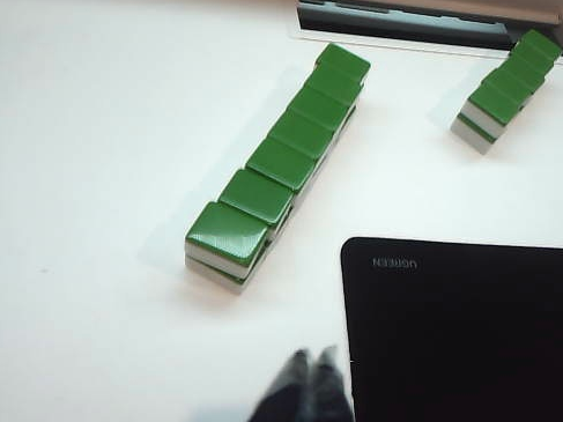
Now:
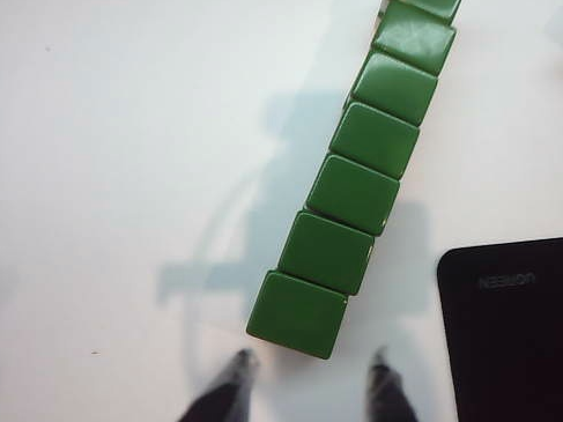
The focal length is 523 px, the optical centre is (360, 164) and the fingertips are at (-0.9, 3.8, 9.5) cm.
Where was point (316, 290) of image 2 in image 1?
[245, 216]
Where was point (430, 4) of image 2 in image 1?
[345, 71]
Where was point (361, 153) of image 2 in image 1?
[290, 138]
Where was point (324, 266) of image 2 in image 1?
[253, 203]
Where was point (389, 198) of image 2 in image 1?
[308, 167]
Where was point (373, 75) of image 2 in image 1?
[304, 98]
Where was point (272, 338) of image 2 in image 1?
[205, 243]
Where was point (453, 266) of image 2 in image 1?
[354, 249]
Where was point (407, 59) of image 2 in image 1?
[327, 95]
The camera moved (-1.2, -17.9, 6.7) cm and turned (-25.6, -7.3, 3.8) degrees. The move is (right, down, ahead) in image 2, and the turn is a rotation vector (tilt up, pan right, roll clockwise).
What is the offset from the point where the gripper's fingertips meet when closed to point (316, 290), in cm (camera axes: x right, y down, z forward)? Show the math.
In image 1: (245, 216)
Lens distortion: small
With the camera's turn undone = (245, 216) rotated by (25.6, 7.3, -3.8) degrees = (306, -19)
Disparity in y = -19 - 290 = -309 px
Pixels from centre = -19 - 164 = -183 px
Depth = (focal length * move down - pixels from centre * move ahead) / disparity = (523 * (-17.9) - (-183) * 6.7) / (-309) = (-9361.7 - (-1226.1)) / (-309) = -8135.6 / (-309) = 26.3 cm
Right of the camera = (x - centre x) * depth / focal length = (316 - 360) * 26.3 / 523 = -2.2 cm
Down from the camera = (y - centre y) * depth / focal length = (290 - 164) * 26.3 / 523 = 6.3 cm
Offset = (right, down, depth) - fingertips = (-2.2, 6.3, 26.3) - (-0.9, 3.8, 9.5) = (-1.3, 2.5, 16.8) cm
Between the fingers? no
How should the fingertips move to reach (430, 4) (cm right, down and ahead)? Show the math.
In image 1: (345, 71)
Lens distortion: small
With the camera's turn undone = (345, 71) rotated by (25.6, 7.3, -3.8) degrees = (400, -214)
Disparity in y = -214 - 4 = -218 px
Pixels from centre = -214 - 164 = -378 px
Depth = (focal length * move down - pixels from centre * move ahead) / disparity = (523 * (-17.9) - (-378) * 6.7) / (-218) = (-9361.7 - (-2532.6)) / (-218) = -6829.1 / (-218) = 31.3 cm
Right of the camera = (x - centre x) * depth / focal length = (430 - 360) * 31.3 / 523 = 4.2 cm
Down from the camera = (y - centre y) * depth / focal length = (4 - 164) * 31.3 / 523 = -9.6 cm
Offset = (right, down, depth) - fingertips = (4.2, -9.6, 31.3) - (-0.9, 3.8, 9.5) = (5.1, -13.4, 21.8) cm
Between the fingers? no
